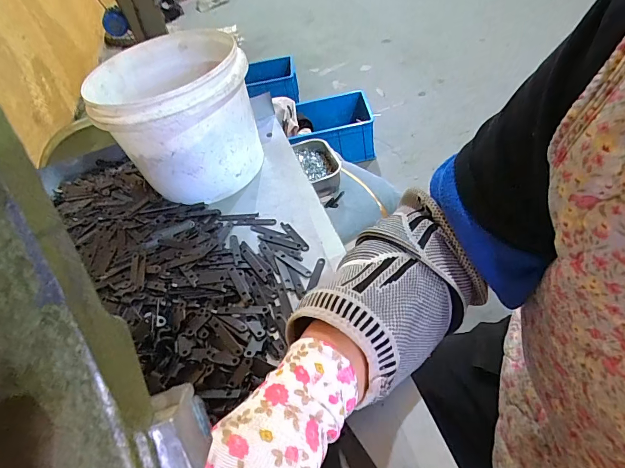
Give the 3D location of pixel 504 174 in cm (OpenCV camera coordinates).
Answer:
(13.7, -4.3, 27.0)

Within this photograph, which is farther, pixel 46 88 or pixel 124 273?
pixel 46 88

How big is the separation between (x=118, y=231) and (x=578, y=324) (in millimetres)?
453

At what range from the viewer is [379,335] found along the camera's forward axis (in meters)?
0.244

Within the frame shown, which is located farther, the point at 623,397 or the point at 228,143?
the point at 228,143

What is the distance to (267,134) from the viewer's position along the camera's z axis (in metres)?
0.586

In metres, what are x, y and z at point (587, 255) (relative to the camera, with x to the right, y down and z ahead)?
(0.140, 0.011, 0.193)

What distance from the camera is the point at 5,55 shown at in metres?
2.006

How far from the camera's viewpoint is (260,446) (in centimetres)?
19.1

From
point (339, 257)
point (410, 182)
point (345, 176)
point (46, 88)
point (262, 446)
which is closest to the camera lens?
point (262, 446)

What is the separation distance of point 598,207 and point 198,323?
316 mm

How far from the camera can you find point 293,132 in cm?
174.5

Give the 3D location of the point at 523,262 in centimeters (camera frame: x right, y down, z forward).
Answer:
(15.5, 2.0, 27.8)

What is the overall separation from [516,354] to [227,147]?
0.393 metres

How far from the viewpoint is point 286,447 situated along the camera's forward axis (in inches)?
7.59

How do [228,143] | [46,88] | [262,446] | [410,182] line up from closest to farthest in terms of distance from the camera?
[262,446]
[228,143]
[410,182]
[46,88]

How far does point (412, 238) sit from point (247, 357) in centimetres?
17.1

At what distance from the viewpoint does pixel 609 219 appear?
7.05 inches

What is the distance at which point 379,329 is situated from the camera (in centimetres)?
24.5

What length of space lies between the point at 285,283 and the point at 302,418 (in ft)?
0.599

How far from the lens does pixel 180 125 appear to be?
40.1cm

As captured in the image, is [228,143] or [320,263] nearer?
[320,263]

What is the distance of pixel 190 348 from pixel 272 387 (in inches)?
5.64
